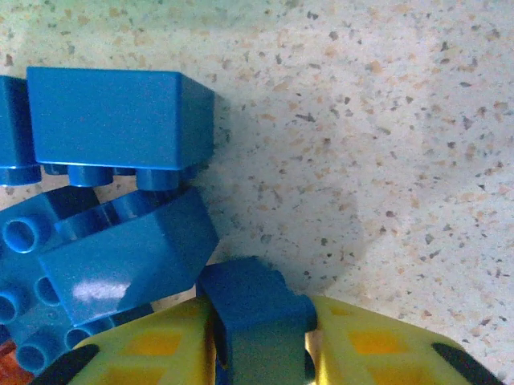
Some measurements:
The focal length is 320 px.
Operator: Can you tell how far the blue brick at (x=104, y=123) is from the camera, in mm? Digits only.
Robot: 62
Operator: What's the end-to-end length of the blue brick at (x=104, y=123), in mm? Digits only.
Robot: 41
